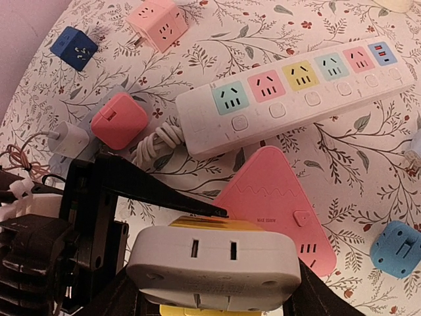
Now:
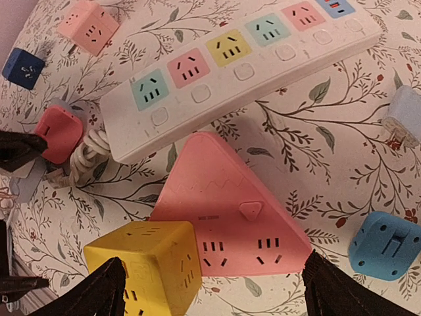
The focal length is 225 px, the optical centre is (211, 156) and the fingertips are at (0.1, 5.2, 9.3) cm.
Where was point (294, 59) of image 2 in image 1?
[350, 95]
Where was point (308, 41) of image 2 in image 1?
[361, 82]
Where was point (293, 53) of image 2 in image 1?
[350, 90]
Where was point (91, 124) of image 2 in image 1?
[155, 117]
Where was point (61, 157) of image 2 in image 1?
[121, 144]
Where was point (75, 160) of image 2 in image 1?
[143, 149]
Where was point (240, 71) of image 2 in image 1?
[310, 98]
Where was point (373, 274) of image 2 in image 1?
[388, 271]
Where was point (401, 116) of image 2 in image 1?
[419, 151]
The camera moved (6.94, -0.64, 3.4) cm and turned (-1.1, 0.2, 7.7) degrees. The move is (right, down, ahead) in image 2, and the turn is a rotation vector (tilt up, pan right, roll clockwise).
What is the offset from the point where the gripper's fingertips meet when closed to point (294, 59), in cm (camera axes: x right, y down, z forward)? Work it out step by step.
Same point in image 1: (350, 95)
Lens distortion: too large to triangulate
Depth ≈ 17.2 cm
Right of the camera ≈ 7.1 cm
Down from the camera ≈ -8.3 cm
From the fingertips = (right, down, depth) - fingertips = (7.1, -8.3, 17.2) - (0.1, 5.2, 9.3) = (7.0, -13.5, 7.9) cm
Between the fingers? no
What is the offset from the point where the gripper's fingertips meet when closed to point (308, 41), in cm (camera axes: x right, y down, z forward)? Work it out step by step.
Same point in image 1: (361, 82)
Lens distortion: too large to triangulate
Depth ≈ 17.0 cm
Right of the camera ≈ 8.7 cm
Down from the camera ≈ -10.3 cm
From the fingertips = (right, down, depth) - fingertips = (8.7, -10.3, 17.0) - (0.1, 5.2, 9.3) = (8.6, -15.5, 7.7) cm
Between the fingers? no
